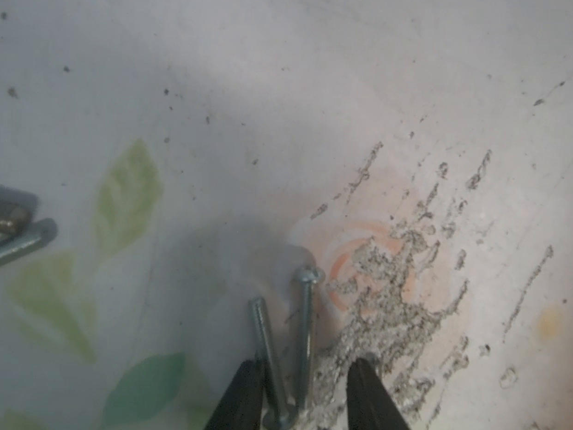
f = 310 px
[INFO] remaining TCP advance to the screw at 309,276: 0.7 inches.
